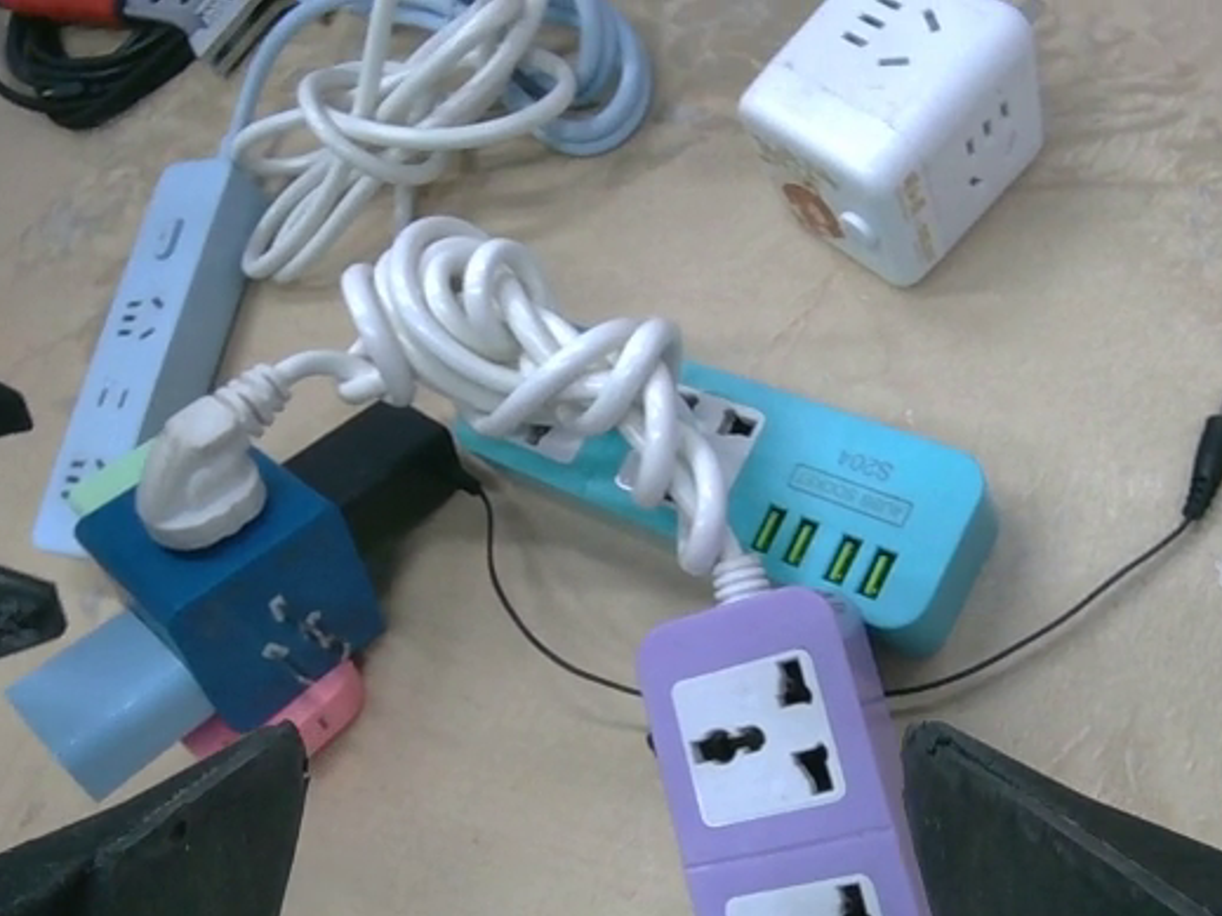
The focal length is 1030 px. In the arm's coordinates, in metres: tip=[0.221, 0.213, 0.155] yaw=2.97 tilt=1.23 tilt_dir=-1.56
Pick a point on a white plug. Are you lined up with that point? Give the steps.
White plug: pixel (893, 102)
Where the gripper would land if lowered vertically: (787, 830)
Error right in the picture: about 0.044 m
Error up in the picture: about 0.174 m
Picture right, in the arm's axes = (cos(yaw), sin(yaw)) = (cos(2.97), sin(2.97)) = (-0.985, 0.171)
Picture up, in the arm's axes = (-sin(yaw), cos(yaw)) = (-0.171, -0.985)
Move = error right * picture right + error up * picture up = 0.044 * (-0.985, 0.171) + 0.174 * (-0.171, -0.985) = (-0.073, -0.164) m
Goal = tip + move = (0.221, 0.213) + (-0.073, -0.164) = (0.148, 0.049) m
Distance to move = sqrt((-0.073)^2 + (-0.164)^2) = 0.180 m
Lined up (within 0.02 m)? 0.180 >= 0.02, so no
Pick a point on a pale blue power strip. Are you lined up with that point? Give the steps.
Pale blue power strip: pixel (865, 516)
Where the gripper would land if lowered vertically: (787, 830)
Error right in the picture: about 0.020 m
Error up in the picture: about 0.078 m
Picture right, in the arm's axes = (cos(yaw), sin(yaw)) = (cos(2.97), sin(2.97)) = (-0.985, 0.171)
Picture up, in the arm's axes = (-sin(yaw), cos(yaw)) = (-0.171, -0.985)
Move = error right * picture right + error up * picture up = 0.020 * (-0.985, 0.171) + 0.078 * (-0.171, -0.985) = (-0.033, -0.073) m
Goal = tip + move = (0.221, 0.213) + (-0.033, -0.073) = (0.188, 0.140) m
Distance to move = sqrt((-0.033)^2 + (-0.073)^2) = 0.080 m
Lined up (within 0.02 m)? 0.080 >= 0.02, so no
